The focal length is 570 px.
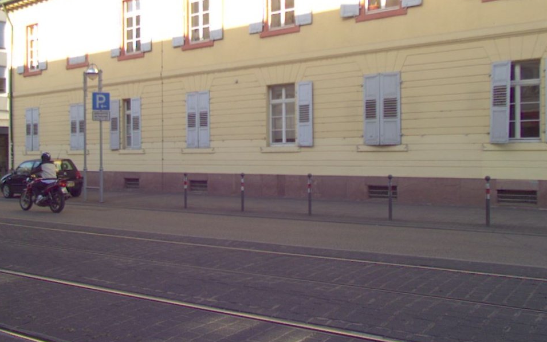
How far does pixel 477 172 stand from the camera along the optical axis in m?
15.7

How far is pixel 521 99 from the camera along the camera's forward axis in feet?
50.2

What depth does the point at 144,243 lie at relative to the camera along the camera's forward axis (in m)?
9.22

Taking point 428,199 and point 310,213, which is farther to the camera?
point 428,199

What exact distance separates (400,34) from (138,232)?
9.56m

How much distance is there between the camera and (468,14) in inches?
618

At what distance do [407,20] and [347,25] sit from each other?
1.82 meters

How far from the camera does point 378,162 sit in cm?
1713

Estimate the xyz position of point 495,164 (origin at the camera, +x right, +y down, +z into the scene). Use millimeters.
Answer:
(5606, -177, 15453)

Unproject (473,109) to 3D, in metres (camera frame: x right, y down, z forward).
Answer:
(5.18, -1.60, 15.70)

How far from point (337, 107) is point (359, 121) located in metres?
0.83

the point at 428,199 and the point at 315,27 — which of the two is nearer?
the point at 428,199

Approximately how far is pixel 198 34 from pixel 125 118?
4.69m

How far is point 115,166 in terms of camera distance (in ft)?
76.1

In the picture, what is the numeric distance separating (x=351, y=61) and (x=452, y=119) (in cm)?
339

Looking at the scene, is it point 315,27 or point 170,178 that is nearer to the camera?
point 315,27

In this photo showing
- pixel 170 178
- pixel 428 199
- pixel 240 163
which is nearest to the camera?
pixel 428 199

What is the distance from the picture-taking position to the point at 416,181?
1653 centimetres

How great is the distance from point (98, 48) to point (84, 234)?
15.0 m

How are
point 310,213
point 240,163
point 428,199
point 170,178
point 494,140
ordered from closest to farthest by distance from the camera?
point 310,213
point 494,140
point 428,199
point 240,163
point 170,178

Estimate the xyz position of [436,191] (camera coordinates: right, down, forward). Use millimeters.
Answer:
(4380, 523, 16230)

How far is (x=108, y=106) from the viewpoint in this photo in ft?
60.6

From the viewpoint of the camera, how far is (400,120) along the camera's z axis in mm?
16710
